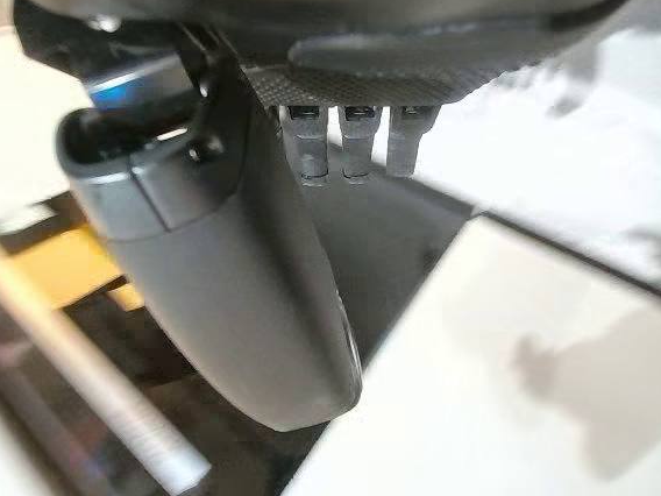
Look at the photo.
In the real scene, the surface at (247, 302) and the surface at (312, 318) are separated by 0.7 inches, point to point.
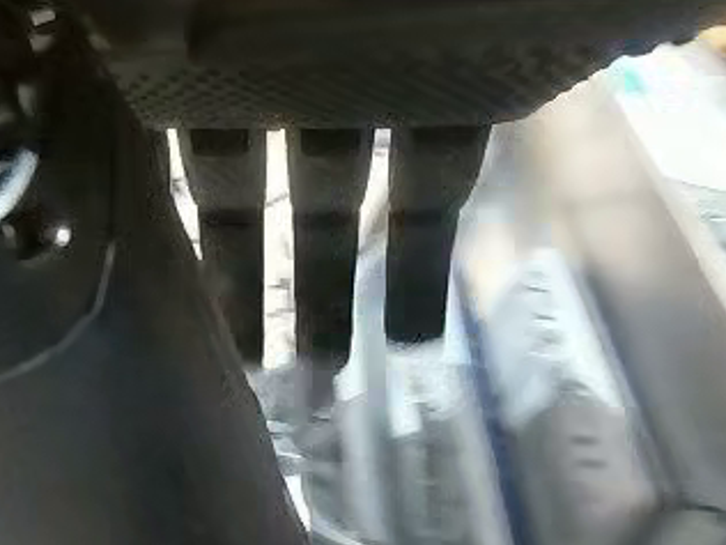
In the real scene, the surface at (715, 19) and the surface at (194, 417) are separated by 2.2 inches, point to point.
